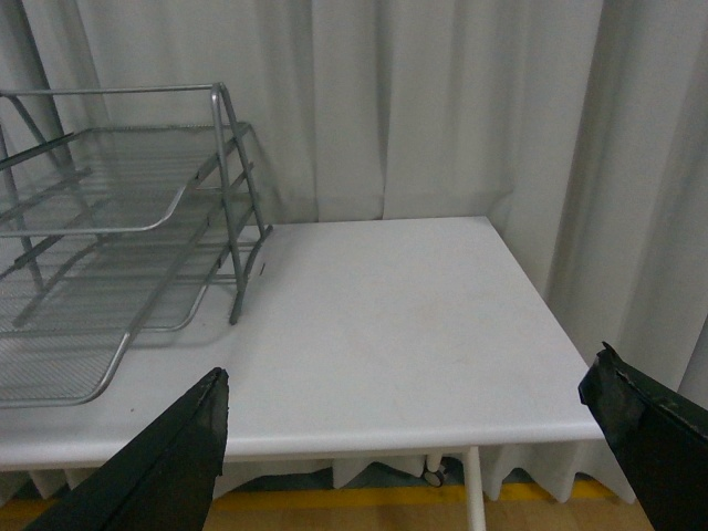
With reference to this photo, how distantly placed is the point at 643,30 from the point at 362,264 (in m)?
0.501

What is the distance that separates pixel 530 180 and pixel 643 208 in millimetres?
176

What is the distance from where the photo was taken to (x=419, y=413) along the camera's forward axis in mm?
427

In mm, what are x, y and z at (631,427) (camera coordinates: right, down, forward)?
(55, 31, 86)

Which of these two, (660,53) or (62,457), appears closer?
(62,457)

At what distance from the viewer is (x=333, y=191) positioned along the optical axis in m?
0.758

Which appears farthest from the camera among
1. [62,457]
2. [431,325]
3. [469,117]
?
[469,117]

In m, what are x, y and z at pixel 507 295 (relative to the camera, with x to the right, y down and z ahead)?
(0.207, 0.034, 0.597)

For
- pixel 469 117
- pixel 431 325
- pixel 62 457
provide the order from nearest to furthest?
pixel 62 457
pixel 431 325
pixel 469 117

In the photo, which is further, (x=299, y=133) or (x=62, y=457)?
(x=299, y=133)

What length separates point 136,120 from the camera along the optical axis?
25.48 inches

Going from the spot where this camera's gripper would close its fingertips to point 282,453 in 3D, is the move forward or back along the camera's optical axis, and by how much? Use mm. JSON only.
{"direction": "forward", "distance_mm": 303}

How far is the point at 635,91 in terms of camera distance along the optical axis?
0.628m

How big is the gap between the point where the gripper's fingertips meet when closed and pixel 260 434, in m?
0.349

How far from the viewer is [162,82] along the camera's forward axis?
2.149 ft

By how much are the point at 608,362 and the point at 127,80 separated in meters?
0.750

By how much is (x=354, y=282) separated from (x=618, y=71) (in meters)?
0.492

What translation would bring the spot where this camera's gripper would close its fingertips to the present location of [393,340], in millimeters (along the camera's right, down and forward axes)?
(38, 60, 422)

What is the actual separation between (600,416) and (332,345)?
1.412 feet

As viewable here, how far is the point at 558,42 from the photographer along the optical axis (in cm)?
60.5

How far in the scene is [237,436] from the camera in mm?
408

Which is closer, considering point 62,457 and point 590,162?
point 62,457

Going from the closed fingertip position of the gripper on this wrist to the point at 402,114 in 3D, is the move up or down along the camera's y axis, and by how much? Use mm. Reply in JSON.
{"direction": "up", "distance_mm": 265}

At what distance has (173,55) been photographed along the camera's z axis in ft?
2.086

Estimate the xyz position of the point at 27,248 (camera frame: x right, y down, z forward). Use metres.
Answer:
(-0.433, -0.030, 0.577)

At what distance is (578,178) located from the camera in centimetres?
71.7

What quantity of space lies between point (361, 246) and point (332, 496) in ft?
2.046
